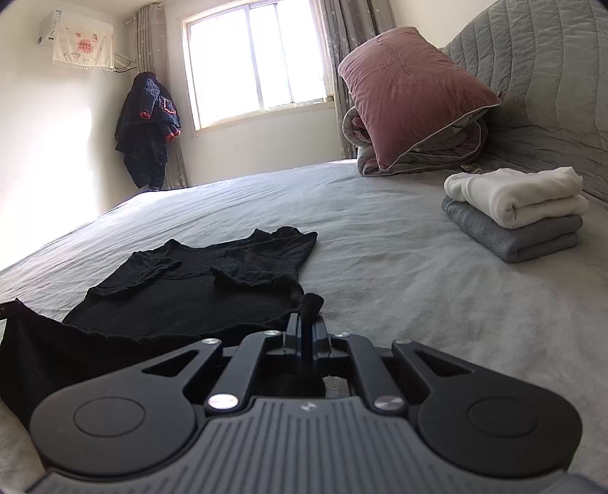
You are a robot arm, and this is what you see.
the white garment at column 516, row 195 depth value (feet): 0.8
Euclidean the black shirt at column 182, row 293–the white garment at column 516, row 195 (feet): 1.4
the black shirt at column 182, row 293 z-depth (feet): 1.1
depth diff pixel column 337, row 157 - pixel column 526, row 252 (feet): 7.2
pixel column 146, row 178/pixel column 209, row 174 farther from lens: pixel column 209, row 174
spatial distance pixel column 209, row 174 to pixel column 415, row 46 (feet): 7.8
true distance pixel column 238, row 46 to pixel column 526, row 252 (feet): 9.9
